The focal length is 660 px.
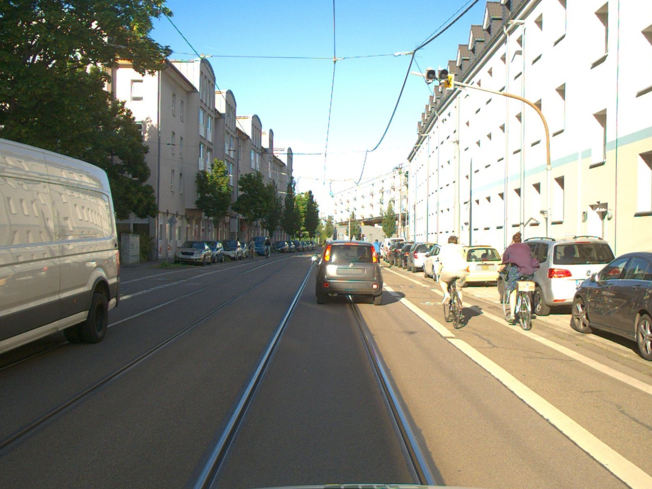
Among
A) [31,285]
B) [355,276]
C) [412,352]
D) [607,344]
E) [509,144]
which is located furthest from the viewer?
[509,144]

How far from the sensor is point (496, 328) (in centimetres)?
1236

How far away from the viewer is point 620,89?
18327mm

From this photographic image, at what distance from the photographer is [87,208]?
944cm

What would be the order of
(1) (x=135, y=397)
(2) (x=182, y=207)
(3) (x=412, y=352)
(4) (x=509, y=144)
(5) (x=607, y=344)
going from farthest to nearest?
(2) (x=182, y=207)
(4) (x=509, y=144)
(5) (x=607, y=344)
(3) (x=412, y=352)
(1) (x=135, y=397)

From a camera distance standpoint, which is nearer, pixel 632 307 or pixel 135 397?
pixel 135 397

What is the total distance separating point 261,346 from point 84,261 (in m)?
2.70

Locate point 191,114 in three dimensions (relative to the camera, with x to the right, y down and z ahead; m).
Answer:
(-10.71, -9.87, 52.78)

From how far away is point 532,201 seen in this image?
85.6 feet

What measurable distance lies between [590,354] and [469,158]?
97.8 feet

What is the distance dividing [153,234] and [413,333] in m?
36.1

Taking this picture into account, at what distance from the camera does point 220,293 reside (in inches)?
749

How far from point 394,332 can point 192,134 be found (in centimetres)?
4426

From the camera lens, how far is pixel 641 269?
966 cm

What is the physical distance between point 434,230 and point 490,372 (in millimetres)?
43878

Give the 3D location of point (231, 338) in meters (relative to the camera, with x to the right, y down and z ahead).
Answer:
(-1.49, 1.42, 10.45)

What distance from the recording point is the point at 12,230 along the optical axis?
23.3 ft

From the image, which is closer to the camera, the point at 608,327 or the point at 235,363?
the point at 235,363

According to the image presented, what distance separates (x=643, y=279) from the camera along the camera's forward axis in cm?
939

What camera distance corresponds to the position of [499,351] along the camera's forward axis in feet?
31.8

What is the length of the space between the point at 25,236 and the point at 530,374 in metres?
6.07

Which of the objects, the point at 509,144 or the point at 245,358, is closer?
the point at 245,358

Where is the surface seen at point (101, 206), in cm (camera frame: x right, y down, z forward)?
(-342, -55, 1009)
